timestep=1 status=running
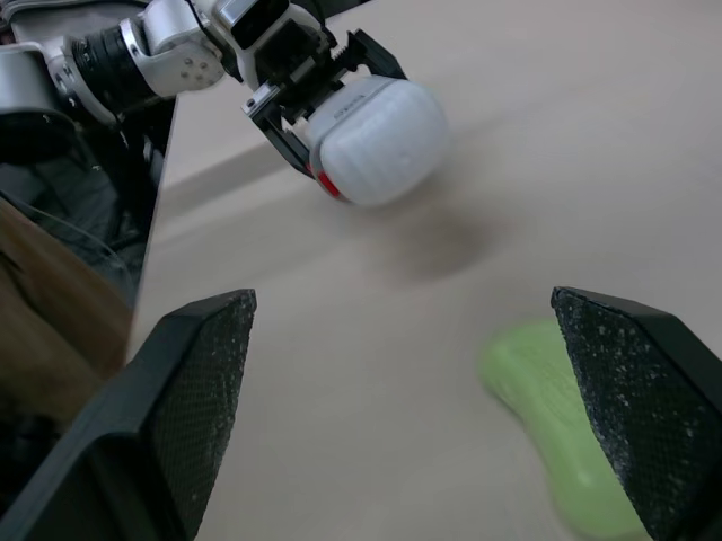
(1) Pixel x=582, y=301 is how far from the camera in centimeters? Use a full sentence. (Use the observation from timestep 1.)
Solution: Seen from the camera, pixel x=582, y=301 lies at a depth of 8.8 centimetres.
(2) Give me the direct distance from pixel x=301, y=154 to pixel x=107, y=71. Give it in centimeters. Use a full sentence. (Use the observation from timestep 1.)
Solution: A string stretched from pixel x=301, y=154 to pixel x=107, y=71 would measure 17.0 centimetres.
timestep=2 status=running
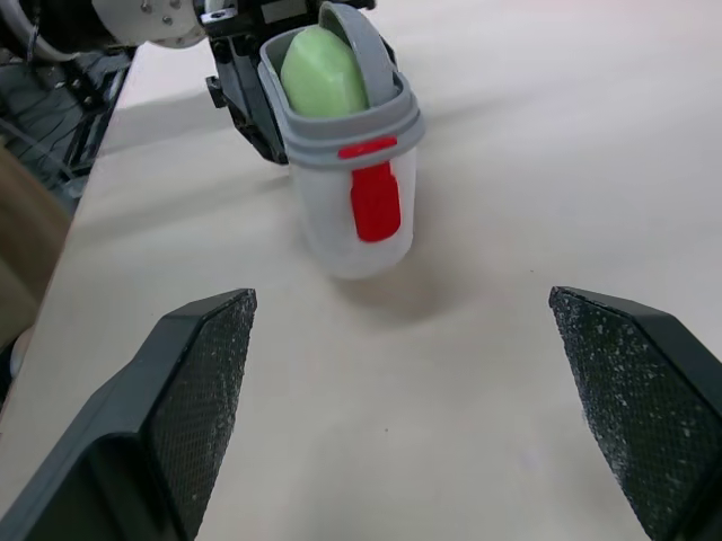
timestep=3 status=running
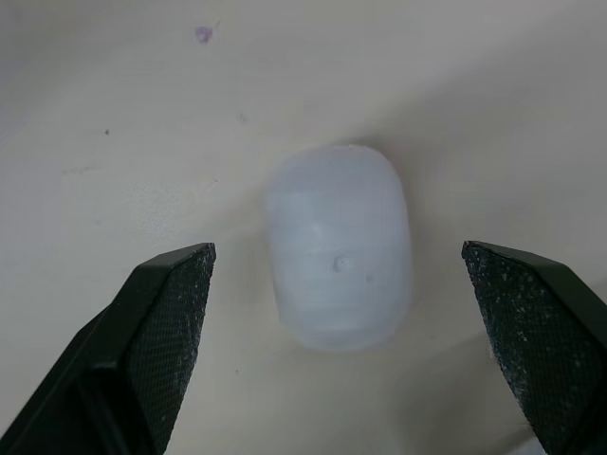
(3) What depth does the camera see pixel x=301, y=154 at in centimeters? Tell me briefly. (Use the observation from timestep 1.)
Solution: The range from the camera to pixel x=301, y=154 is 27.5 centimetres.
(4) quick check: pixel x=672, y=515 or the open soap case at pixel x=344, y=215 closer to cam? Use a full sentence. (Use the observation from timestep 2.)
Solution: The nearer to the camera, of pixel x=672, y=515 and the open soap case at pixel x=344, y=215, is pixel x=672, y=515.
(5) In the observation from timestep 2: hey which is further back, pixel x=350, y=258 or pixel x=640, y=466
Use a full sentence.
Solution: Out of pixel x=350, y=258 and pixel x=640, y=466, the one further from the camera is pixel x=350, y=258.
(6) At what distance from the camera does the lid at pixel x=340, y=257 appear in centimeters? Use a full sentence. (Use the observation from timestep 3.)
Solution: The lid at pixel x=340, y=257 appears at a camera distance of 9.1 centimetres.
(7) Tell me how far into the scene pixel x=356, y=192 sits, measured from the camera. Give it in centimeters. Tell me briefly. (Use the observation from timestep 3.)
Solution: The picture puts pixel x=356, y=192 at a depth of 9.3 centimetres.
